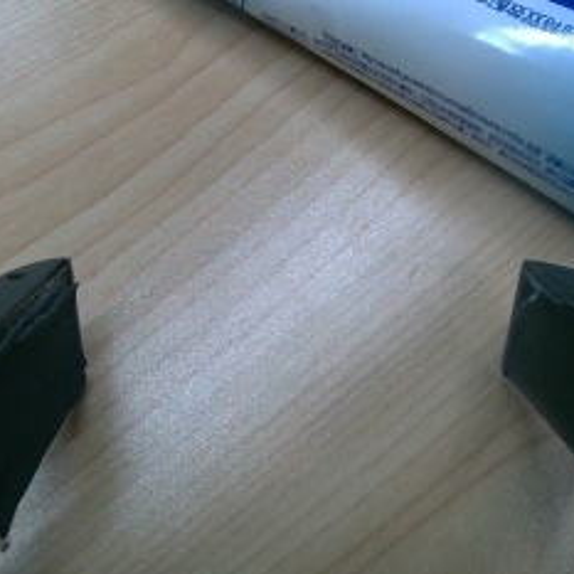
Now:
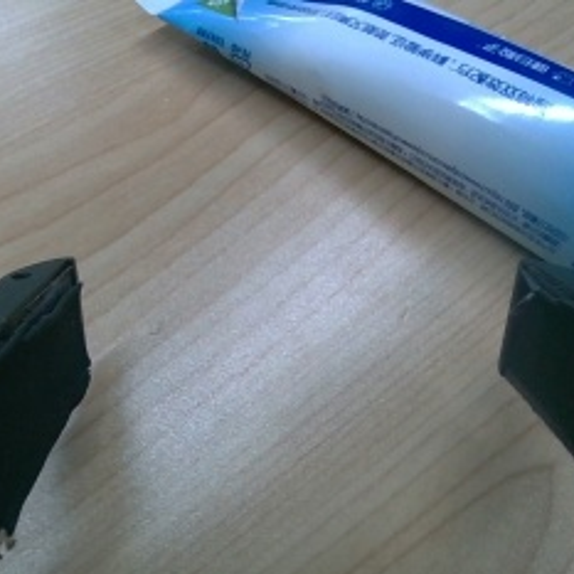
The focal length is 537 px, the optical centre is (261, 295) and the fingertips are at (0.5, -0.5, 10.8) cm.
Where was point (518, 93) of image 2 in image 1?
[544, 20]
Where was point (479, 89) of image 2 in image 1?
[499, 18]
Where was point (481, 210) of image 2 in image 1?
[499, 155]
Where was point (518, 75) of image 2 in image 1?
[546, 1]
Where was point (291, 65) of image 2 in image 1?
[290, 2]
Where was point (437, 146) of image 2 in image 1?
[451, 86]
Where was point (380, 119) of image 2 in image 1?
[388, 58]
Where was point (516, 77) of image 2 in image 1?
[542, 3]
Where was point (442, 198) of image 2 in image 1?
[455, 144]
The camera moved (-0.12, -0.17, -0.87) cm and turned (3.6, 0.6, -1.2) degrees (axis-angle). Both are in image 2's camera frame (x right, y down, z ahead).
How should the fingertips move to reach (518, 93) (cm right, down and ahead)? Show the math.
In image 1: (544, 20)
Lens distortion: small
Without the rotation = (544, 20) rotated by (-3.6, -0.6, 1.2) degrees = (534, 68)
Disparity in y = 68 - 93 = -25 px
Pixels from centre = 68 - 295 = -227 px
Depth = (focal length * move down - pixels from centre * move ahead) / disparity = (537 * (-0.17) - (-227) * (-0.87)) / (-25) = (-91.29 - 197.49) / (-25) = -288.78 / (-25) = 11.6 cm
Right of the camera = (x - centre x) * depth / focal length = (518 - 261) * 11.6 / 537 = 5.6 cm
Down from the camera = (y - centre y) * depth / focal length = (93 - 295) * 11.6 / 537 = -4.4 cm
Offset = (right, down, depth) - fingertips = (5.6, -4.4, 11.6) - (0.5, -0.5, 10.8) = (5.1, -3.9, 0.8) cm
Is that point where the fingertips would close? no
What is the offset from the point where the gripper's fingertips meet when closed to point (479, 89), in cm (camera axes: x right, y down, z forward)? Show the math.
In image 1: (499, 18)
Lens distortion: small
Without the rotation = (499, 18) rotated by (-3.6, -0.6, 1.2) degrees = (491, 65)
Disparity in y = 65 - 89 = -24 px
Pixels from centre = 65 - 295 = -230 px
Depth = (focal length * move down - pixels from centre * move ahead) / disparity = (537 * (-0.17) - (-230) * (-0.87)) / (-24) = (-91.29 - 200.1) / (-24) = -291.39 / (-24) = 12.1 cm
Right of the camera = (x - centre x) * depth / focal length = (479 - 261) * 12.1 / 537 = 4.9 cm
Down from the camera = (y - centre y) * depth / focal length = (89 - 295) * 12.1 / 537 = -4.6 cm
Offset = (right, down, depth) - fingertips = (4.9, -4.6, 12.1) - (0.5, -0.5, 10.8) = (4.4, -4.1, 1.3) cm
Is that point where the fingertips would close? no
